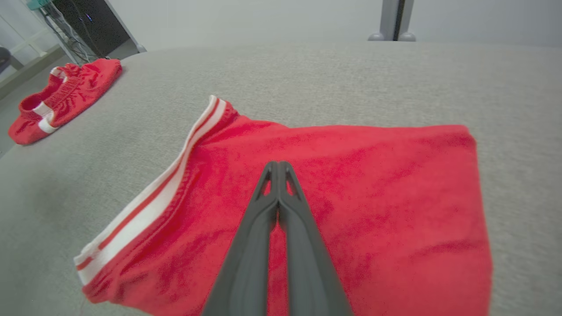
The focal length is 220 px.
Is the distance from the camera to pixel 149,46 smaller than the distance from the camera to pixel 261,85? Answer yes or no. no
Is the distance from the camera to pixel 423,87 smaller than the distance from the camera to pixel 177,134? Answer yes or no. yes
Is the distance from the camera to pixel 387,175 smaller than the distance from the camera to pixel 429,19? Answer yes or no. yes
